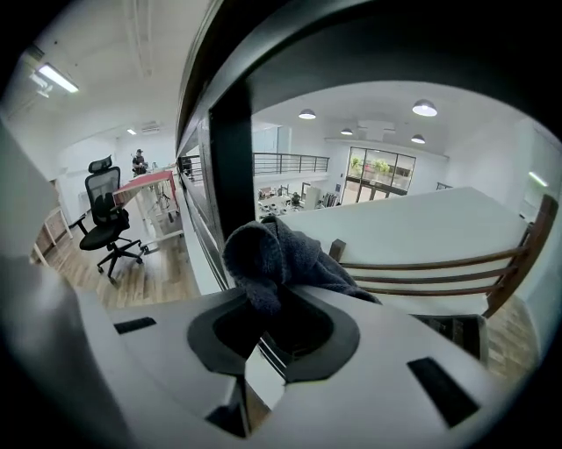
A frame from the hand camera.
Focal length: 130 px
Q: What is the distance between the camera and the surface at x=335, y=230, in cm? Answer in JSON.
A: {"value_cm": 170.5}
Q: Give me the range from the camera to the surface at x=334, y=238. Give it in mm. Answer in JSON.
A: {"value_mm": 1742}
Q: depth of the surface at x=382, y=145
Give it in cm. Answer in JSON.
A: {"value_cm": 453.2}
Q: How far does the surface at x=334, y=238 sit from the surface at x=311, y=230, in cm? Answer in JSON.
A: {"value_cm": 40.0}
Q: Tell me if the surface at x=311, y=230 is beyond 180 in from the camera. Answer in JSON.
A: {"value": false}
